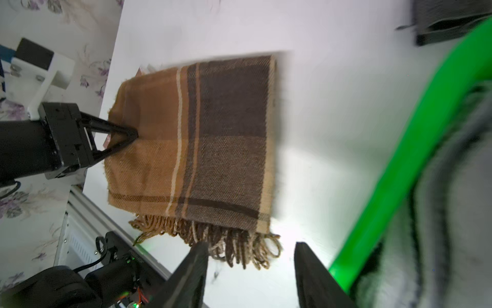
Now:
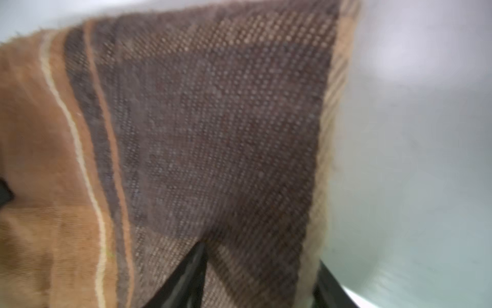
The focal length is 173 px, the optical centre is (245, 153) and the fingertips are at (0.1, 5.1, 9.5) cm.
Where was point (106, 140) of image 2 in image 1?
[195, 103]
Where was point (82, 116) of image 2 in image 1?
[187, 94]
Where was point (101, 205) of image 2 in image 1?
[183, 135]
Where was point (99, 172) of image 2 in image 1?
[189, 117]
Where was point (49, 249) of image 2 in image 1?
[150, 161]
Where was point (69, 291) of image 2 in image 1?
[157, 183]
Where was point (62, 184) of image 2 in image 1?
[163, 129]
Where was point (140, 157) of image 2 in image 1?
[210, 106]
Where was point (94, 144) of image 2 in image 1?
[189, 105]
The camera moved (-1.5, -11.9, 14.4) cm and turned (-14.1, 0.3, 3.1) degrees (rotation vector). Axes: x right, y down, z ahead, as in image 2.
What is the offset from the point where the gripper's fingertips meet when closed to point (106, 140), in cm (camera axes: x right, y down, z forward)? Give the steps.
Same point in image 1: (195, 103)
Lens distortion: small, but non-square pixels can throw off triangulation
Depth by eye: about 9.4 cm
Right of the camera = (x - centre x) * depth / focal length = (106 - 245) * 9.4 / 173 = -7.6 cm
Down from the camera = (y - centre y) * depth / focal length = (140 - 153) * 9.4 / 173 = -0.7 cm
From the fingertips = (right, down, depth) - fingertips = (-7.6, -0.7, 9.4) - (0.1, 5.1, 9.5) = (-7.7, -5.8, -0.1) cm
If I closed now, would that point be between the fingertips? no
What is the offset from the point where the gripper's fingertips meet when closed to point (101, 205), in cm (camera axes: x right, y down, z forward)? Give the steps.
Same point in image 1: (183, 135)
Lens distortion: small
Corrected for the turn = (183, 135) rotated by (14.1, -0.3, -3.1) degrees = (176, 94)
Parallax in y = 94 - 205 = -111 px
Pixels from centre = 94 - 153 = -59 px
Depth = (focal length * move down - pixels from centre * move ahead) / parallax = (173 * (-11.9) - (-59) * 14.4) / (-111) = (-2058.7 - (-849.6)) / (-111) = -1209.1 / (-111) = 10.9 cm
Right of the camera: about -9.1 cm
Down from the camera: about 3.1 cm
From the fingertips = (right, down, depth) - fingertips = (-9.1, 3.1, 10.9) - (0.1, 5.1, 9.5) = (-9.2, -2.0, 1.4) cm
If I closed now, would that point be between the fingertips? no
